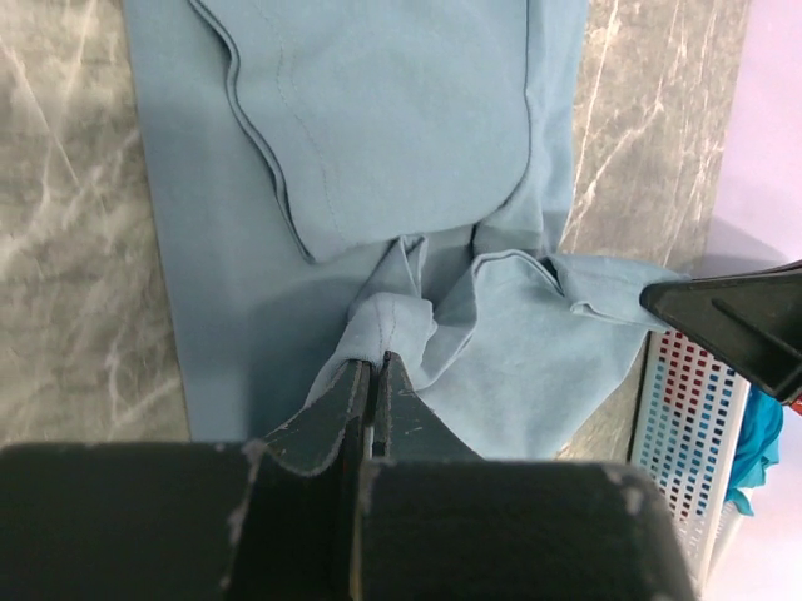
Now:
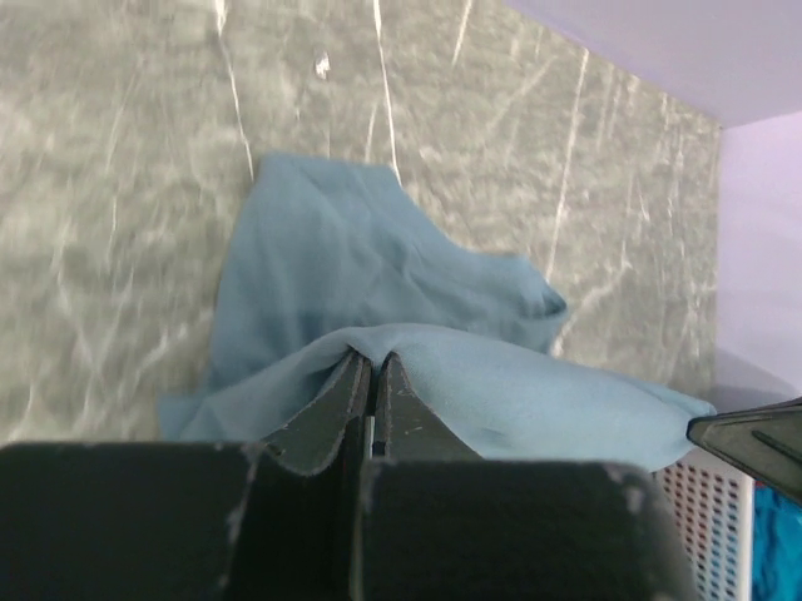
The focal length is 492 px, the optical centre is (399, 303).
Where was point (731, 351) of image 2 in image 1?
[726, 218]
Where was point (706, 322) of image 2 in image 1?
[710, 186]
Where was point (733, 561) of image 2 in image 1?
[725, 413]
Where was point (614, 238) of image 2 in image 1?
[654, 71]
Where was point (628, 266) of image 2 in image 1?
[660, 108]
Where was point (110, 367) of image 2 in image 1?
[77, 137]
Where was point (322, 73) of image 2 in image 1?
out of view
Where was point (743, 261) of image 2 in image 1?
[755, 120]
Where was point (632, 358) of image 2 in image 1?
[649, 215]
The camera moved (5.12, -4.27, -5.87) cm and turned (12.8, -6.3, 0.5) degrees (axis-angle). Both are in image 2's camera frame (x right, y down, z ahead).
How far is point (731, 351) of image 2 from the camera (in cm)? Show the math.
Match in image 1: (726, 218)
Lens distortion: small
Corrected for the turn = (726, 218) rotated by (-12.8, 6.3, -0.5) degrees = (804, 323)
Disparity in x = 804 - 731 = 73 px
Pixels from centre = 804 - 399 = 405 px
Depth = (focal length * move right - pixels from centre * move ahead) / disparity = (492 * 5.12 - 405 * (-5.87)) / 73 = (2519.04 - (-2377.35)) / 73 = 4896.39 / 73 = 67.1 cm
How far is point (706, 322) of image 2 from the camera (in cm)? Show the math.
Match in image 1: (710, 186)
Lens distortion: small
Corrected for the turn = (710, 186) rotated by (-12.8, 6.3, -0.5) degrees = (780, 290)
Disparity in x = 780 - 706 = 74 px
Pixels from centre = 780 - 399 = 381 px
Depth = (focal length * move right - pixels from centre * move ahead) / disparity = (492 * 5.12 - 381 * (-5.87)) / 74 = (2519.04 - (-2236.47)) / 74 = 4755.51 / 74 = 64.3 cm
